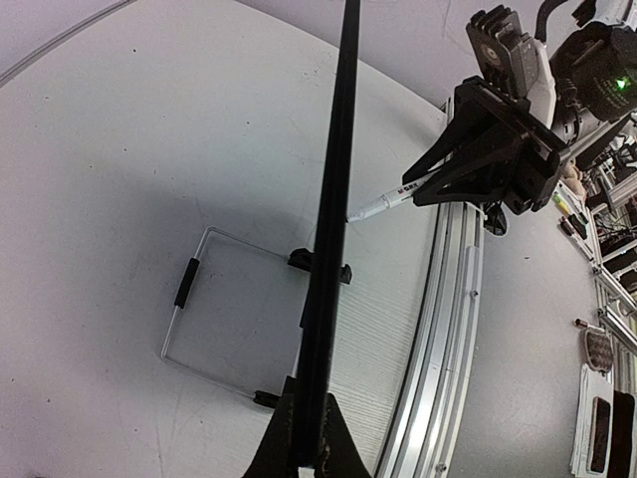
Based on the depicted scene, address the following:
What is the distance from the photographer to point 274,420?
76 mm

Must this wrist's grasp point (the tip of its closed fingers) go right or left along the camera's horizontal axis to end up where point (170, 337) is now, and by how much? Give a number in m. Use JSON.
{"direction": "left", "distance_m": 0.135}

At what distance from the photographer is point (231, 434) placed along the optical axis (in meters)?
0.275

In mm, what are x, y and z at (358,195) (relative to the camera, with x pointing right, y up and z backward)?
(67, 51, -464)

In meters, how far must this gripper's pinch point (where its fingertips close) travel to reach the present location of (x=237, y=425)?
0.239

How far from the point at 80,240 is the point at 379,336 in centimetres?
35.3

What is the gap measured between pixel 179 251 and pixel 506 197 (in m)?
0.313

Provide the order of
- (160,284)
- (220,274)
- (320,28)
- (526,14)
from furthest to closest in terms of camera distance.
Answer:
(320,28) → (526,14) → (220,274) → (160,284)

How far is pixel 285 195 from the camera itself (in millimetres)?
422

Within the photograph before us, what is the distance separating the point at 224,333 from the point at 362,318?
6.23 inches

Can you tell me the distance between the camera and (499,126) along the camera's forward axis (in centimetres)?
19.2

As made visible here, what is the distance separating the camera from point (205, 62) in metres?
0.493

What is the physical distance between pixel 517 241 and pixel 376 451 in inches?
17.76

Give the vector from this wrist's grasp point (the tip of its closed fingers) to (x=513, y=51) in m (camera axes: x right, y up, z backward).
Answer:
(0.104, 0.145, -0.042)

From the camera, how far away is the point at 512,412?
0.380 metres

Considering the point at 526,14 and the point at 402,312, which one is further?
the point at 526,14

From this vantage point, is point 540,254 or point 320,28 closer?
point 540,254

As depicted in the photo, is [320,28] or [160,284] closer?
[160,284]

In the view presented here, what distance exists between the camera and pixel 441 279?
1.439 feet

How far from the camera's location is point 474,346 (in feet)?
1.339

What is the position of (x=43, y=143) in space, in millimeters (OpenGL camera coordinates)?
(-344, 114, -333)

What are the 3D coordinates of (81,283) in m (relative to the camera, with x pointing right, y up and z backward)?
(-0.232, -0.051, -0.287)

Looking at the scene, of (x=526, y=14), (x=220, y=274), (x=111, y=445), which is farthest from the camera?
(x=526, y=14)

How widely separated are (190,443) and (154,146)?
341 mm

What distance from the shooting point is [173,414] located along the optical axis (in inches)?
10.47

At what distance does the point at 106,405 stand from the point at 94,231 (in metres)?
0.181

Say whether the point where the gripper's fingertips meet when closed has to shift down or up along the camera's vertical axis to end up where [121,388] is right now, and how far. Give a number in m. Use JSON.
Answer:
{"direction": "down", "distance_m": 0.093}
